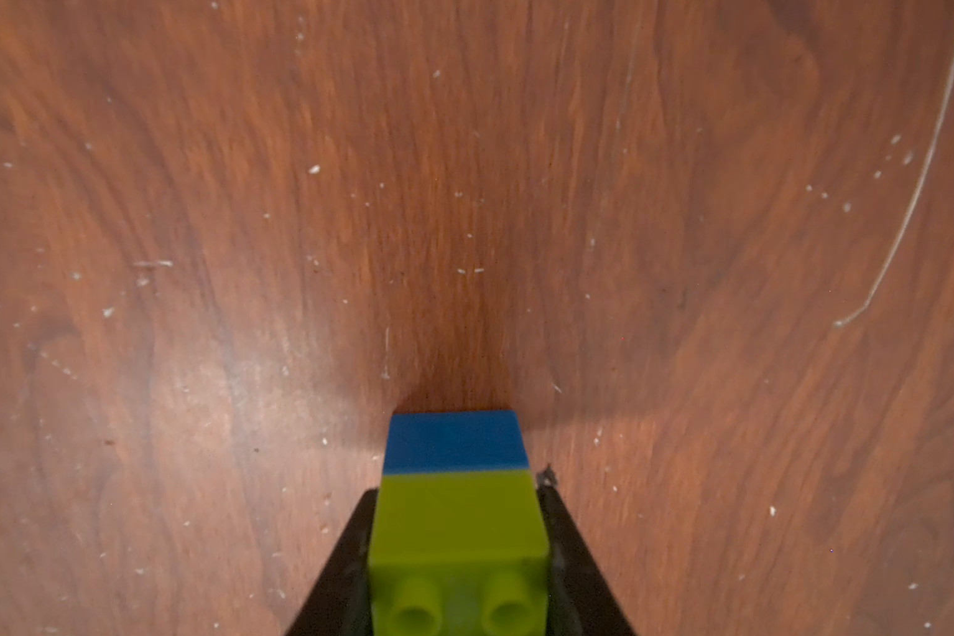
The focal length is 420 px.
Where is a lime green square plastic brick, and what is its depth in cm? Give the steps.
Pixel: (458, 541)
Opposite edges: (368, 563), (547, 563)
Apparent size = 547 - 368 = 179 px
Actual size ≈ 3.0 cm
Distance from the camera = focal length × actual size / apparent size = 420 × 3.0 / 179 = 7.0 cm
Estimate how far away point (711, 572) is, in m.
0.132
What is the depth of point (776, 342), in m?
0.109
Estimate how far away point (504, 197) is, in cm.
9.0
